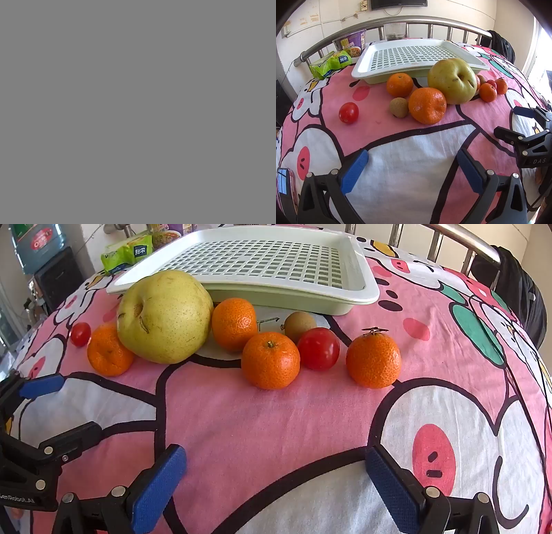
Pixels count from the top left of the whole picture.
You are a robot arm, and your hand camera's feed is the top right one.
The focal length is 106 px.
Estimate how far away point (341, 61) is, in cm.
22.3
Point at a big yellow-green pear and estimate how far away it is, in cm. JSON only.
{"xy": [452, 80], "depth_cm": 10.8}
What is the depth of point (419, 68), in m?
0.163
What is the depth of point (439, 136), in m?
0.125
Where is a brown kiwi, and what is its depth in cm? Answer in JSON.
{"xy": [398, 107], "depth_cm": 13.0}
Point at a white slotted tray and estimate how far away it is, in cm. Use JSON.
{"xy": [372, 49], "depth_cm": 29.2}
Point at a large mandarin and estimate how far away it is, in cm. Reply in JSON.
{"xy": [427, 105], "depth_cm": 10.7}
